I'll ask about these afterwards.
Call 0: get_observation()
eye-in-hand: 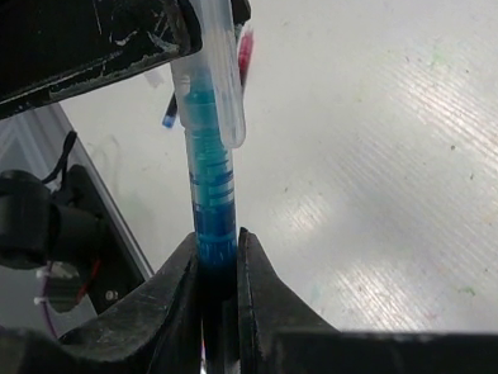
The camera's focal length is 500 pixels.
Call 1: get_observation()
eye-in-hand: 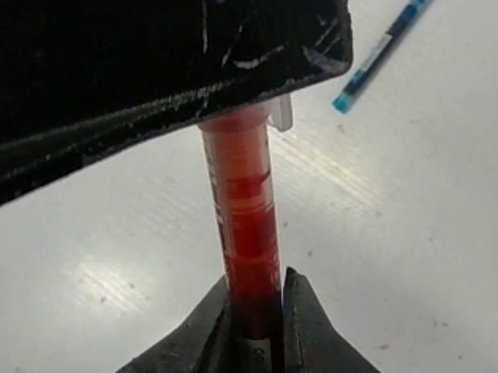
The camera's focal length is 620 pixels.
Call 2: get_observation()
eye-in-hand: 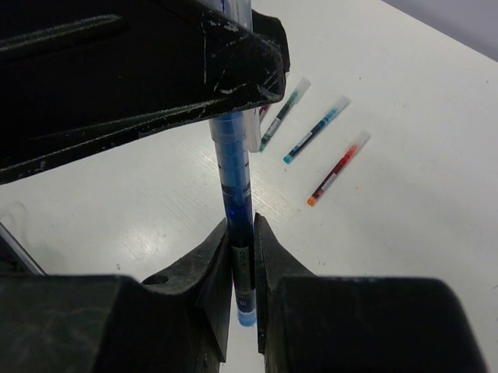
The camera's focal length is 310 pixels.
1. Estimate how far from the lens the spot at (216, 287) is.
3.2 inches.
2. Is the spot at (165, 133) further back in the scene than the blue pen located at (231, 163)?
Yes.
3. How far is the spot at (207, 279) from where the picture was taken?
3.0 inches.
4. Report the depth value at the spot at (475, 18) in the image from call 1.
16.2 inches.
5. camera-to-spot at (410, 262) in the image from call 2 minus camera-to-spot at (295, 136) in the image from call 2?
-2.5 inches.
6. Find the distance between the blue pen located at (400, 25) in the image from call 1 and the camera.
16.6 inches.
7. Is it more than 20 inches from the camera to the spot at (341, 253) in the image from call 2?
No.
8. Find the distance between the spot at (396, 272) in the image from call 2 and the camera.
16.3 inches.
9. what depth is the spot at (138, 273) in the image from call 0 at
20.6 inches.
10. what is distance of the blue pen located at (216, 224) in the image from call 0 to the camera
4.3 inches.
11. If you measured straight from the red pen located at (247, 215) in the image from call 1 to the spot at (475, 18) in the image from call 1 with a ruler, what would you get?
14.3 inches.
